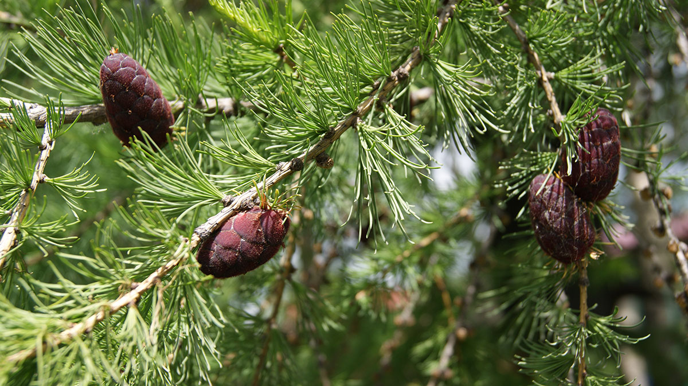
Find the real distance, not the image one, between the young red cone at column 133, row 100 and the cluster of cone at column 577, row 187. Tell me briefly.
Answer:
Close to 13.0 cm.
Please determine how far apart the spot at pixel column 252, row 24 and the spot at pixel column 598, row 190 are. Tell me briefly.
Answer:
~11.6 cm
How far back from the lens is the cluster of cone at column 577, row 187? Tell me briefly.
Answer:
The depth is 16.4 cm.
